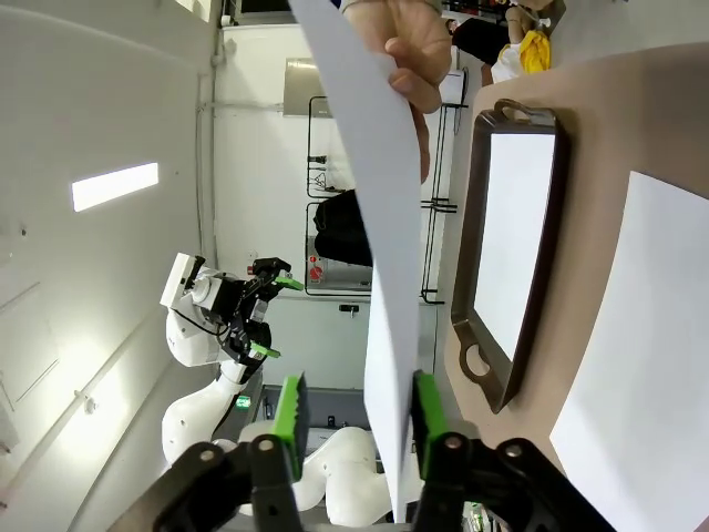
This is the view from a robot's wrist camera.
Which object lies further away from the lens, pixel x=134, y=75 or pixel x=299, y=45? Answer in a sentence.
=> As for pixel x=134, y=75 and pixel x=299, y=45, the farther away is pixel x=299, y=45.
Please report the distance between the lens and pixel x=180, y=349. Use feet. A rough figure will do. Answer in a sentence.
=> In this image, the depth of pixel x=180, y=349 is roughly 2 feet.
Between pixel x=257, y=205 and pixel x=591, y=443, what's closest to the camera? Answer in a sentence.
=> Of pixel x=257, y=205 and pixel x=591, y=443, the one in front from the camera's view is pixel x=591, y=443.
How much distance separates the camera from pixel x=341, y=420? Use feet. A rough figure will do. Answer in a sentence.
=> Seen from the camera, pixel x=341, y=420 lies at a depth of 16 feet.
